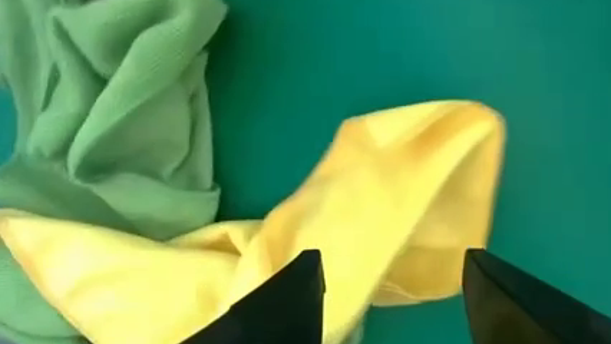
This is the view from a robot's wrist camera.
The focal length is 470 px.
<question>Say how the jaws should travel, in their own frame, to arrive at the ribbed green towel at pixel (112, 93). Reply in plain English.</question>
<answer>For the jaws to reach the ribbed green towel at pixel (112, 93), they need to travel 12.4 cm to the left, 2.2 cm up and 12.4 cm forward.</answer>
